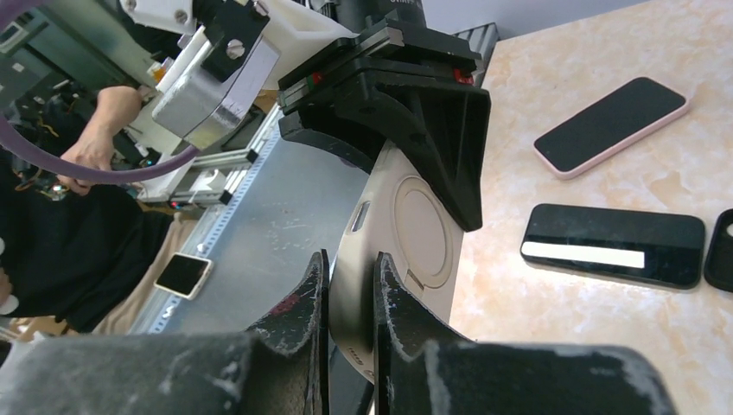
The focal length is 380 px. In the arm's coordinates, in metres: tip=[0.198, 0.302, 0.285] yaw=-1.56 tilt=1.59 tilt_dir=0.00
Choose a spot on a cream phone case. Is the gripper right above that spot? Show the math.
Cream phone case: at (403, 225)
Going straight down, the gripper lands at: (515, 411)
Error right in the image ≈ 0.014 m, ignoring height (the point only appears left of the landing spot because of the viewpoint)
Error up in the image ≈ 0.025 m
Image right, in the arm's axes = (cos(yaw), sin(yaw)) = (cos(-1.56), sin(-1.56)) = (0.011, -1.000)
Image up, in the arm's axes = (-sin(yaw), cos(yaw)) = (1.000, 0.011)
Move = error right × image right + error up × image up = 0.014 × (0.011, -1.000) + 0.025 × (1.000, 0.011) = (0.025, -0.014) m
Goal = tip + move = (0.198, 0.302) + (0.025, -0.014) = (0.223, 0.288) m
Distance to move = √(0.025² + (-0.014)²) = 0.029 m
Lined up (within 0.02 m)? 0.029 ≥ 0.02, so no
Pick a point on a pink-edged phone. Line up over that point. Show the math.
Pink-edged phone: at (642, 105)
Going straight down, the gripper lands at: (515, 411)
Error right in the image ≈ 0.220 m
Error up in the image ≈ 0.283 m
Image right, in the arm's axes = (cos(yaw), sin(yaw)) = (cos(-1.56), sin(-1.56)) = (0.011, -1.000)
Image up, in the arm's axes = (-sin(yaw), cos(yaw)) = (1.000, 0.011)
Move = error right × image right + error up × image up = 0.220 × (0.011, -1.000) + 0.283 × (1.000, 0.011) = (0.285, -0.217) m
Goal = tip + move = (0.198, 0.302) + (0.285, -0.217) = (0.483, 0.085) m
Distance to move = √(0.285² + (-0.217)²) = 0.358 m
Lined up to begin with (within 0.02 m)? 0.358 ≥ 0.02, so no
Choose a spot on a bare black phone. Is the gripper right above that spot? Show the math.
Bare black phone: at (642, 246)
Going straight down, the gripper lands at: (515, 411)
Error right in the image ≈ 0.149 m
Error up in the image ≈ 0.117 m
Image right, in the arm's axes = (cos(yaw), sin(yaw)) = (cos(-1.56), sin(-1.56)) = (0.011, -1.000)
Image up, in the arm's axes = (-sin(yaw), cos(yaw)) = (1.000, 0.011)
Move = error right × image right + error up × image up = 0.149 × (0.011, -1.000) + 0.117 × (1.000, 0.011) = (0.119, -0.148) m
Goal = tip + move = (0.198, 0.302) + (0.119, -0.148) = (0.317, 0.154) m
Distance to move = √(0.119² + (-0.148)²) = 0.190 m
Lined up (within 0.02 m)? 0.190 ≥ 0.02, so no
